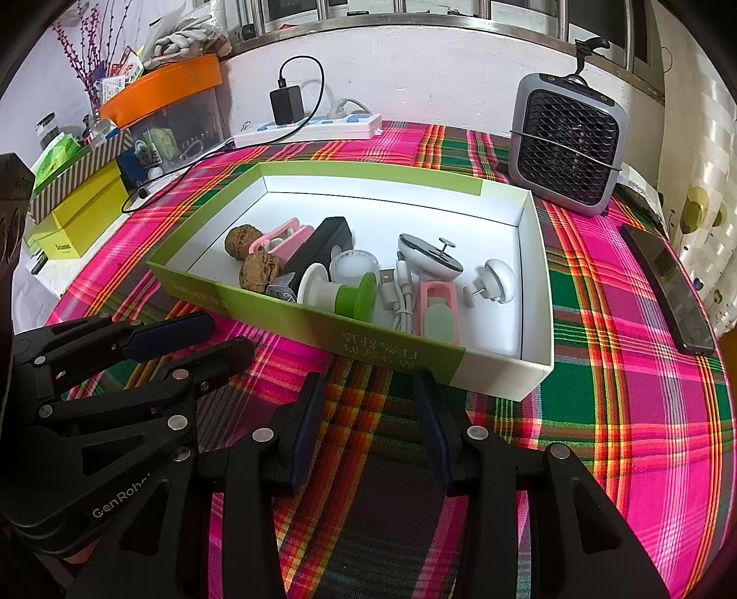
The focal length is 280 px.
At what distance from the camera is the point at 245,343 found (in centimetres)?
13.2

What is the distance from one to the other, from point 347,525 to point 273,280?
0.120 metres

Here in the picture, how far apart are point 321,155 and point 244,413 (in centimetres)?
31.5

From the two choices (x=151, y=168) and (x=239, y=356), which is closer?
(x=239, y=356)

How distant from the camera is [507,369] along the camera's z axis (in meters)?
0.099

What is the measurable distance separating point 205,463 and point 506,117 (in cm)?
55.5

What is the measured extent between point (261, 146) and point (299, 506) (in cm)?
48.8

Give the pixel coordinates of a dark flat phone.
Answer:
(668,285)

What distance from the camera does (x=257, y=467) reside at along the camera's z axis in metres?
0.062

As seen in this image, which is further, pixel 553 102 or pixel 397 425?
pixel 553 102

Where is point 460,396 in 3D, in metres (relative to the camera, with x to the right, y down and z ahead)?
(0.044, 0.041, 0.122)

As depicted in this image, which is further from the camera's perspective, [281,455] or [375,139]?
[375,139]

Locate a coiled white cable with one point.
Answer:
(402, 295)

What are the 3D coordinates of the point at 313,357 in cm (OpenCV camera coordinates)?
(-2.7, 2.5, 14.2)

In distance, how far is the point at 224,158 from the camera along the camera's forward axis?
15.09 inches

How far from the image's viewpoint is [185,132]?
0.386m

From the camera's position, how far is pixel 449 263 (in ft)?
0.473

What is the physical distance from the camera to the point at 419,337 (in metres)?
0.103

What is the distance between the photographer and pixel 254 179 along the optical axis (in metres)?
0.235
